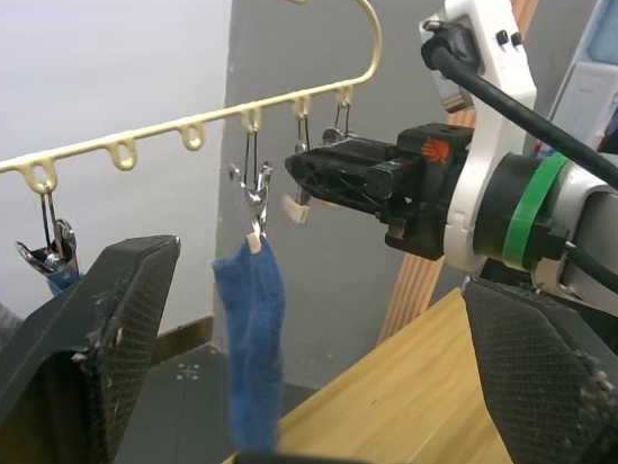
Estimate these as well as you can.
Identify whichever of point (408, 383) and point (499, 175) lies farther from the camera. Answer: point (408, 383)
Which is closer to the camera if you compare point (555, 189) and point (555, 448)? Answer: point (555, 448)
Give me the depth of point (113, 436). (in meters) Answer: 0.068
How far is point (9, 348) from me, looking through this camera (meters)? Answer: 0.060
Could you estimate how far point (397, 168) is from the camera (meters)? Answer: 0.189
